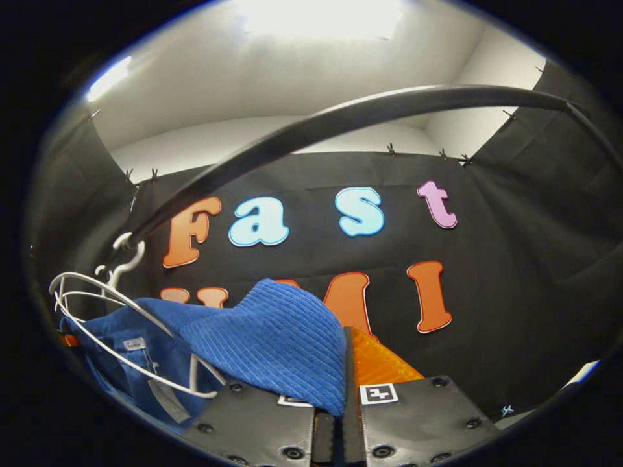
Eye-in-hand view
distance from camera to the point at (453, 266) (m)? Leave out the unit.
0.640
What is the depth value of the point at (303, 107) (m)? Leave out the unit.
1.624
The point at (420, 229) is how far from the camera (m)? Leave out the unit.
0.714
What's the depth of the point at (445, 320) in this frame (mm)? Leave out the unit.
549
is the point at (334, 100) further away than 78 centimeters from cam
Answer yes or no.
yes
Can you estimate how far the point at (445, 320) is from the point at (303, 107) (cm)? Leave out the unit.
206.0
